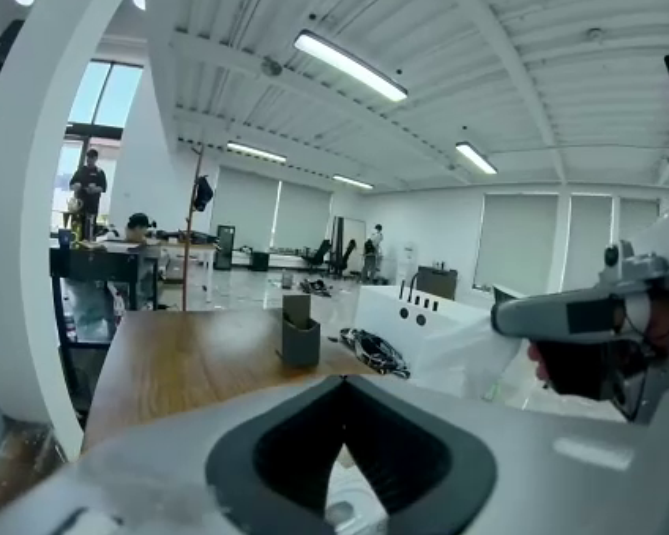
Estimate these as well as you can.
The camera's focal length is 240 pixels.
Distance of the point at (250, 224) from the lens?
5.01 m.
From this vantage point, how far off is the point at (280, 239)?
5.07 m.
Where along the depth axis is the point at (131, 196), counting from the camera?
4.13 m.
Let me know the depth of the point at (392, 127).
2.94 m.
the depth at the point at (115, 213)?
4.01 m.
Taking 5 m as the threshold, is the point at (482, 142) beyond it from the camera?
No.
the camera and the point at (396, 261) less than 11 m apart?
Yes.
